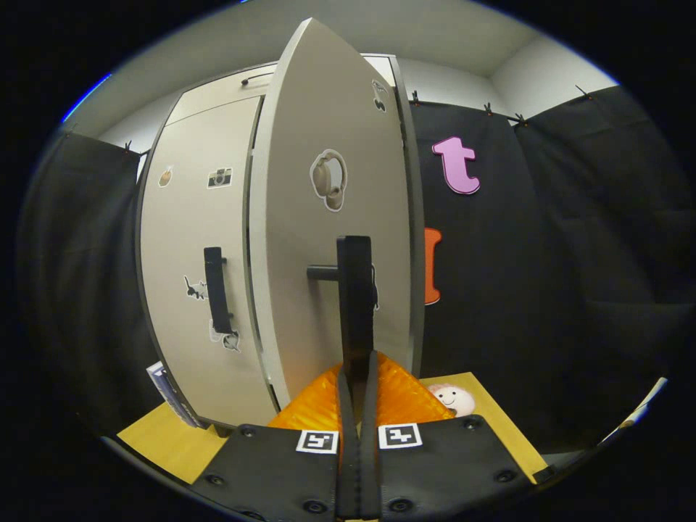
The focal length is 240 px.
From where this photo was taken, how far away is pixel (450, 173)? about 0.549 m
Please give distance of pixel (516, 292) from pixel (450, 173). about 0.435 m
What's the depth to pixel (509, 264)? about 0.549 m
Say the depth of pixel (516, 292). about 0.548 m
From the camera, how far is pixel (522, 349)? about 0.549 m
